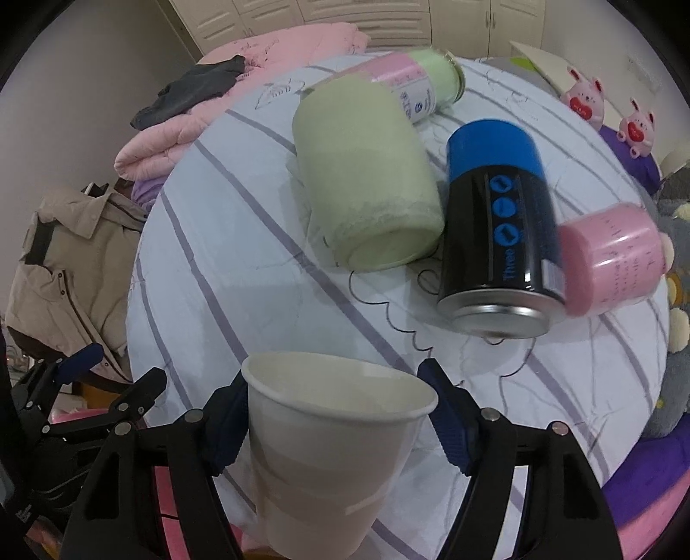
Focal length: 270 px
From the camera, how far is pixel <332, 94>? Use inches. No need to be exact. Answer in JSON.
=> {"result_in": 5}
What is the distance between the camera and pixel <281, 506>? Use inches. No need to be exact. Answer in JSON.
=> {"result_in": 3}
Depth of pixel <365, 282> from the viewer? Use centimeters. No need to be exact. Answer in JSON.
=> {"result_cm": 16}
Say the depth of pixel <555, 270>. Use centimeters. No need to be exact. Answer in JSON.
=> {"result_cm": 8}
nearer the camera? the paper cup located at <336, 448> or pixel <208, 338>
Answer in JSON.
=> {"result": "paper cup located at <336, 448>"}
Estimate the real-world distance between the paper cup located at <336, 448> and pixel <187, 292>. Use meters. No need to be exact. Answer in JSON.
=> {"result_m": 0.17}
